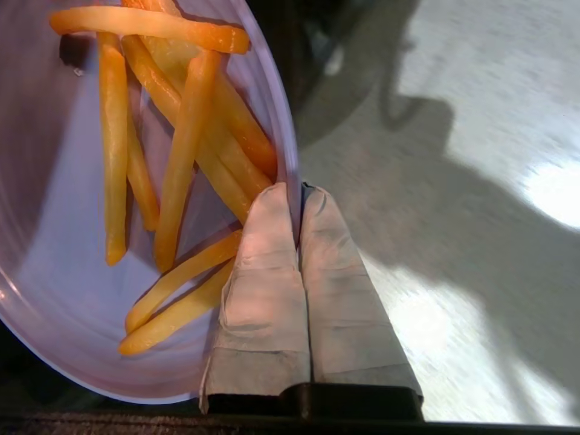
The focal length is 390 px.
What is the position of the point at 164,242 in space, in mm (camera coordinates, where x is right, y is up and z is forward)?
(-54, -11, 161)

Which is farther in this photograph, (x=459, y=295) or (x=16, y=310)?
(x=459, y=295)

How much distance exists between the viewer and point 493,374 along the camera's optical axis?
25.3cm

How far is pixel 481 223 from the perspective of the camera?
234 mm

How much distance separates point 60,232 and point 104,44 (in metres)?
0.100

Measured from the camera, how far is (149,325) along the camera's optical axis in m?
0.168

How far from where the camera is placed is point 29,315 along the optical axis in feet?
0.610

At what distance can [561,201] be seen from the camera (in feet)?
0.717

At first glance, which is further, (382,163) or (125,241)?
(382,163)

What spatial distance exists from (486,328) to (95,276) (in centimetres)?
22.9

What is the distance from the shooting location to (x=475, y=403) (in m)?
0.261

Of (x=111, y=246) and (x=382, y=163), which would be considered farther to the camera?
(x=382, y=163)

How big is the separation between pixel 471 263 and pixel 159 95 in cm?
19.9

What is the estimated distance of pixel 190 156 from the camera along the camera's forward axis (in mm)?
139

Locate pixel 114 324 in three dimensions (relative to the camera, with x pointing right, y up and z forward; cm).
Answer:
(-8.8, -5.4, 18.7)

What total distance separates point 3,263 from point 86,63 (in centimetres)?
11.2

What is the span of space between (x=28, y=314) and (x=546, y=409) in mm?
301

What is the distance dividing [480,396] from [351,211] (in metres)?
0.145

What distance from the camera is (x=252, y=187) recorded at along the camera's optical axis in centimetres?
13.7

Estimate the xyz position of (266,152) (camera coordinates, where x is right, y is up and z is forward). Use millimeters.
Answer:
(-9, 23, 137)

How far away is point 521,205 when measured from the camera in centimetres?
22.5
